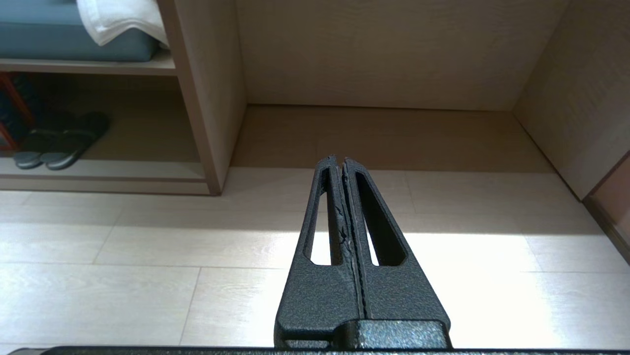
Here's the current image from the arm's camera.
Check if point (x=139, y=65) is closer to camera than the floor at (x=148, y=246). yes
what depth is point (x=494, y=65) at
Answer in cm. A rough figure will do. 124cm
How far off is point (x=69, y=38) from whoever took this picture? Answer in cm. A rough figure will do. 69cm
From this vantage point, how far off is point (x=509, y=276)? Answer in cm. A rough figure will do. 84cm
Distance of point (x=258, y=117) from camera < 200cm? yes
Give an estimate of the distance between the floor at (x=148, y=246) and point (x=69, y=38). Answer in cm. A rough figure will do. 53cm
